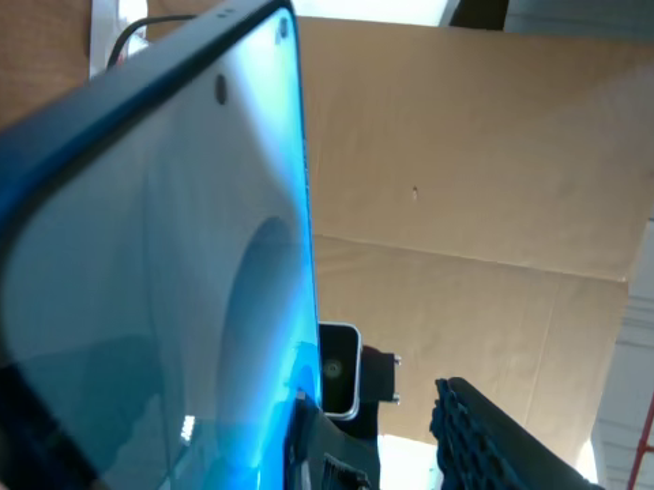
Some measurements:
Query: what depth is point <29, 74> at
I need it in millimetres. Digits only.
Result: 357
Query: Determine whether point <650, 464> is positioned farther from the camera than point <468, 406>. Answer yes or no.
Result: yes
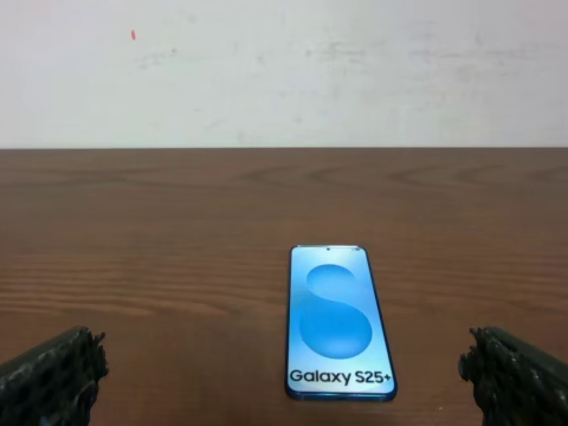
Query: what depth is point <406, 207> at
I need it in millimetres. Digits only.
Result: 457
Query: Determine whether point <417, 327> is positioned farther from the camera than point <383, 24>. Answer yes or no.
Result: no
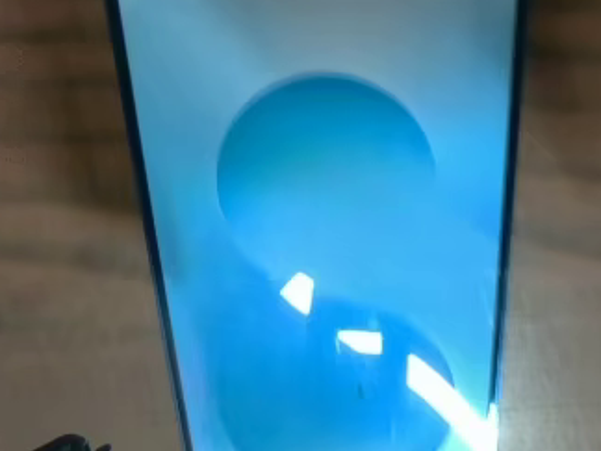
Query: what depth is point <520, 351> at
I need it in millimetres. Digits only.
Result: 140
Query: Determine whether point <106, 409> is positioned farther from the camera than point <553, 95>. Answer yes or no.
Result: yes
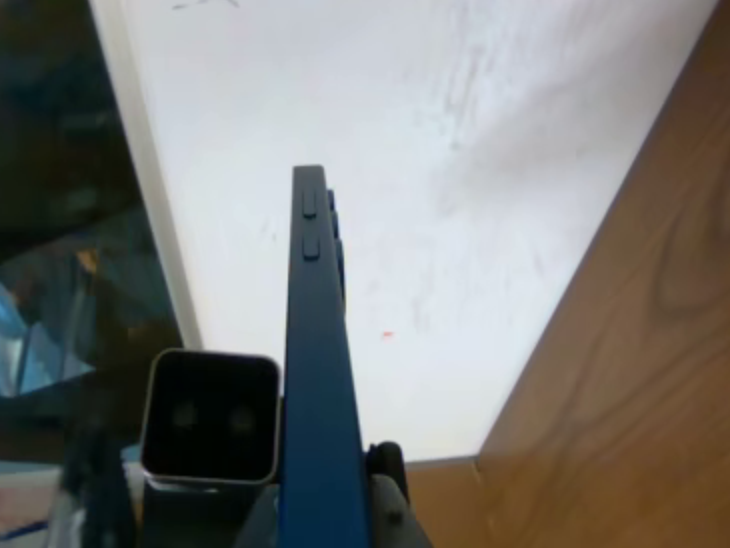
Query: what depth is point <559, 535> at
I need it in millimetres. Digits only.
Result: 669
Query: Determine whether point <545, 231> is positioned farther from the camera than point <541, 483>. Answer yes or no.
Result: no
